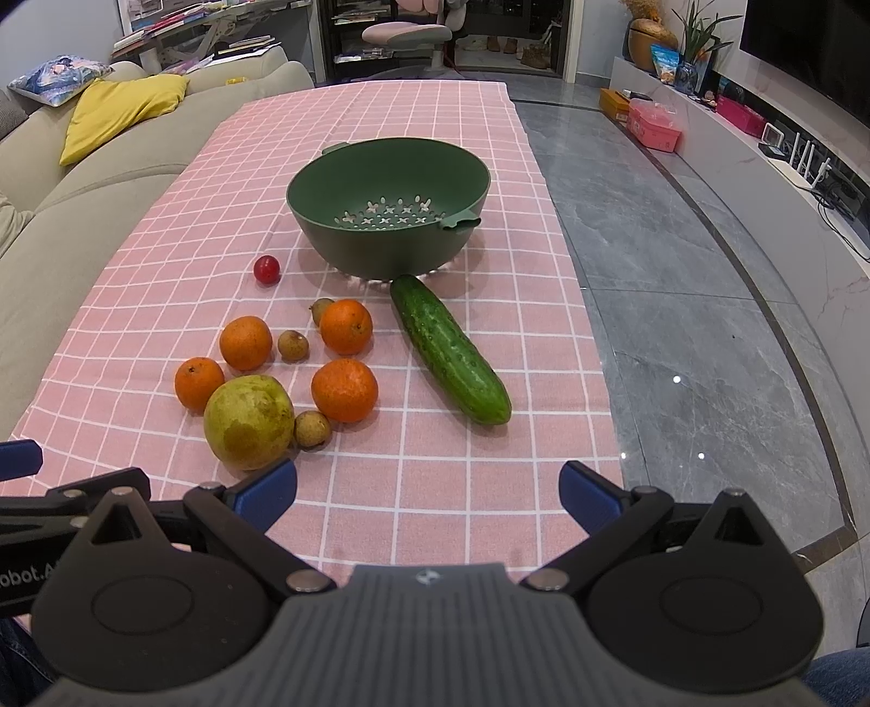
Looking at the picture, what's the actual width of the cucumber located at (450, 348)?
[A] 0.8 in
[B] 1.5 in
B
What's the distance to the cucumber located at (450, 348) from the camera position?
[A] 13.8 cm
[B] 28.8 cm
B
